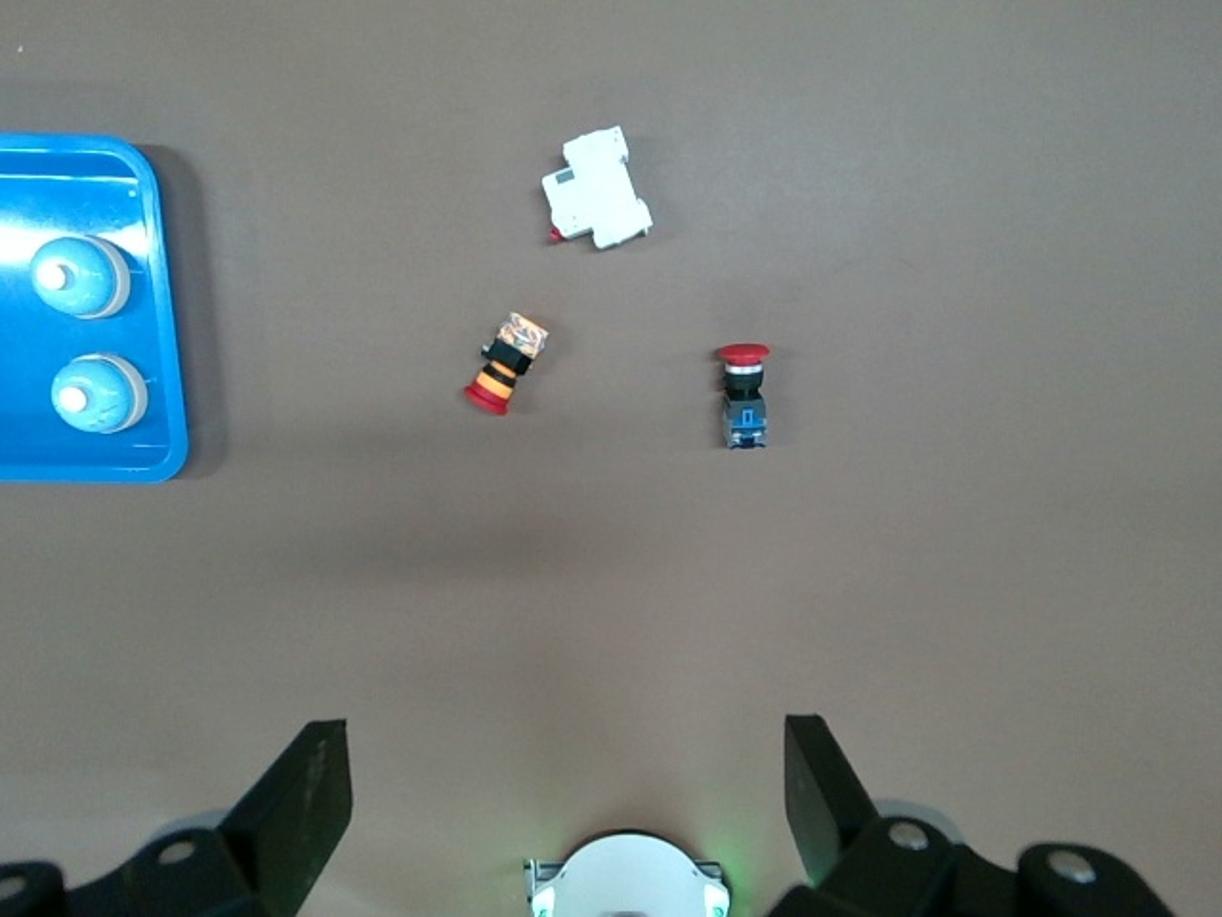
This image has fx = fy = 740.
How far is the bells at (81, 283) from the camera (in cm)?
54.8
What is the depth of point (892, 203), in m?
0.563
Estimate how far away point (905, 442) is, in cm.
60.7
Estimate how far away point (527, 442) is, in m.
0.613
